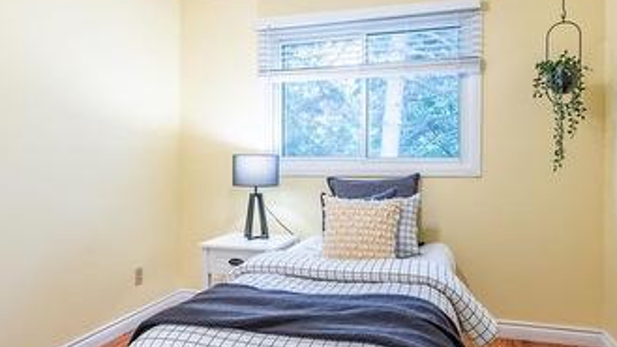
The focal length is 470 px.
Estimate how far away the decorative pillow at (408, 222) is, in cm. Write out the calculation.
Edges: (408, 196), (408, 257)
Actual size ≈ 33.8 cm
Size in the image = 257 - 196 = 61 px
Distance = focal length × actual size / size in the image = 470 × 33.8 / 61 = 260.4 cm
